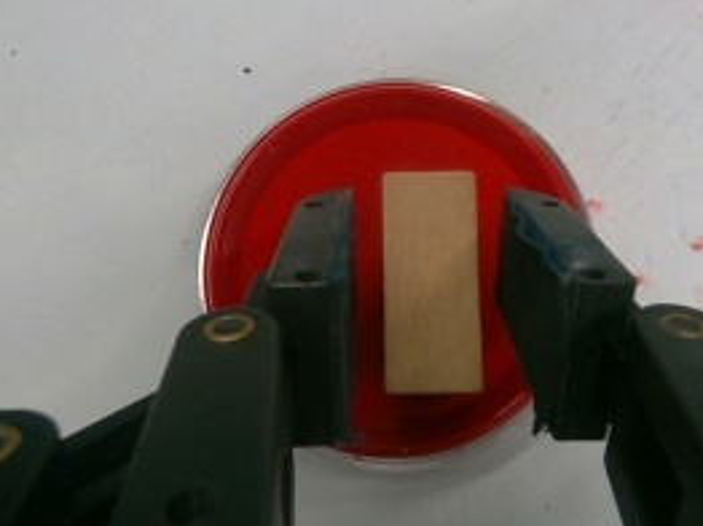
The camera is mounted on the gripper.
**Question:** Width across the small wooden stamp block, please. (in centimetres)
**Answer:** Just about 1.6 cm.

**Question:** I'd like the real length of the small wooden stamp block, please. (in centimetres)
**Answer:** Roughly 3.7 cm at its longest.

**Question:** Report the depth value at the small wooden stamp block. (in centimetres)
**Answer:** 9.8 cm, roughly.

